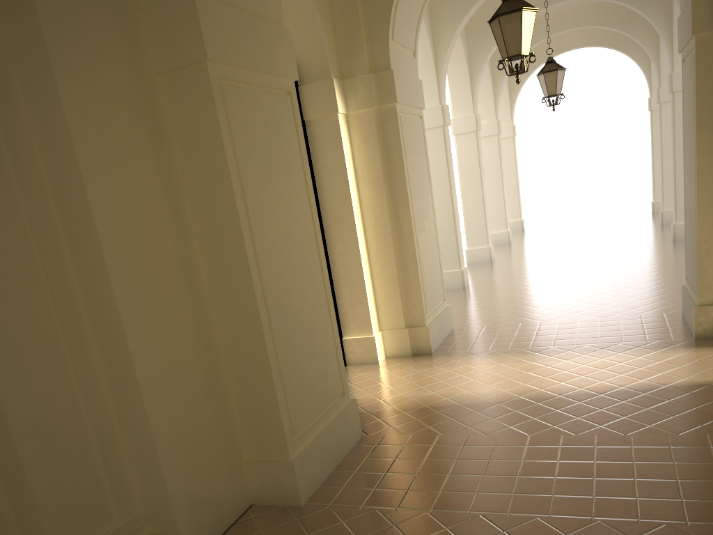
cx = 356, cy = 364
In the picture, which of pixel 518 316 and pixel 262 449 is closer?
pixel 262 449

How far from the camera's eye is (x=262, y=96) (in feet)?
16.6

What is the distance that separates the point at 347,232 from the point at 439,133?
5.78 m

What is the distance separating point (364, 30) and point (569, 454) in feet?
20.4

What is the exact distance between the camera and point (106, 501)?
171 inches

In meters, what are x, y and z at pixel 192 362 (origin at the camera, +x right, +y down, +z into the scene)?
(-1.28, -0.02, 4.78)

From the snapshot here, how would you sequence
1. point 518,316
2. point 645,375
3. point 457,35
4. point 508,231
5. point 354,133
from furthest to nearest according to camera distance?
point 508,231 > point 457,35 > point 518,316 > point 354,133 > point 645,375

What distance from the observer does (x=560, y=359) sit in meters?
7.95

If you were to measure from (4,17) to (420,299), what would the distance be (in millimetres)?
6309

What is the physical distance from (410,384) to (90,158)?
497 cm

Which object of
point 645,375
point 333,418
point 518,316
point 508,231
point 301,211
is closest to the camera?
point 301,211

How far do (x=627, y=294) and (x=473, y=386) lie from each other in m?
4.99

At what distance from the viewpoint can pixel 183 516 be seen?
4.59 metres

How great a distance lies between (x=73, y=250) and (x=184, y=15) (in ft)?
6.03

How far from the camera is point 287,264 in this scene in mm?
5321

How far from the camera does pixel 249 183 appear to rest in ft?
15.8

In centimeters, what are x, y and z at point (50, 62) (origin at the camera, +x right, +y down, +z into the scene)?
(-185, -182, 368)

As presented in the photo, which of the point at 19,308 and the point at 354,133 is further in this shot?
the point at 354,133

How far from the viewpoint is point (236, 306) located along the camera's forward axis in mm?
4926

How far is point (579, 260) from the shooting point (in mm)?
15197

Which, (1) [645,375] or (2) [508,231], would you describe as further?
(2) [508,231]

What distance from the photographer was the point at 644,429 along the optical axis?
561cm

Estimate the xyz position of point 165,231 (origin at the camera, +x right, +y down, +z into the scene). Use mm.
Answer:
(-1427, -994, 4554)
